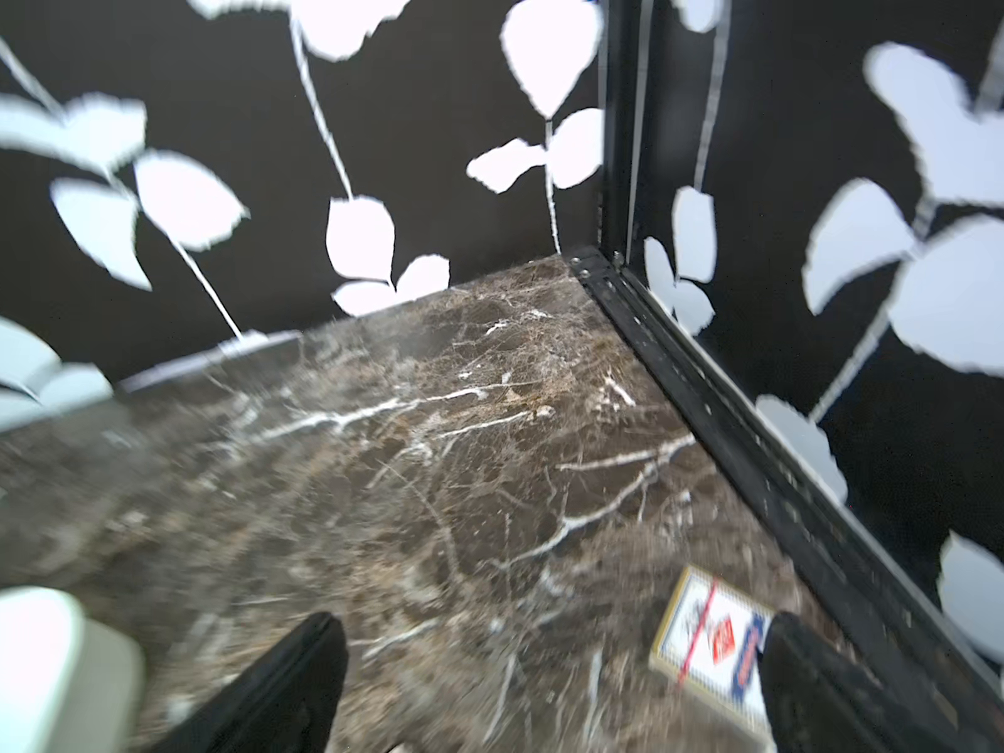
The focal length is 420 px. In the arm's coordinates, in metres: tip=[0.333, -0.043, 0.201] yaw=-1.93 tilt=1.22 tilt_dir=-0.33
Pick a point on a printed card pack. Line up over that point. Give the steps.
Printed card pack: pixel (713, 633)
Where the gripper would land: (576, 737)
Gap right in the picture ≈ 0.081 m
Gap up in the picture ≈ 0.043 m
Picture right, in the arm's axes = (cos(yaw), sin(yaw)) = (cos(-1.93), sin(-1.93)) = (-0.352, -0.936)
Picture up, in the arm's axes = (-sin(yaw), cos(yaw)) = (0.936, -0.352)
Move = gap right × picture right + gap up × picture up = 0.081 × (-0.352, -0.936) + 0.043 × (0.936, -0.352) = (0.012, -0.091) m
Goal = tip + move = (0.333, -0.043) + (0.012, -0.091) = (0.345, -0.134) m
Length of the move = √(0.012² + (-0.091)²) = 0.092 m
Lined up already (within 0.02 m)? 0.092 ≥ 0.02, so no
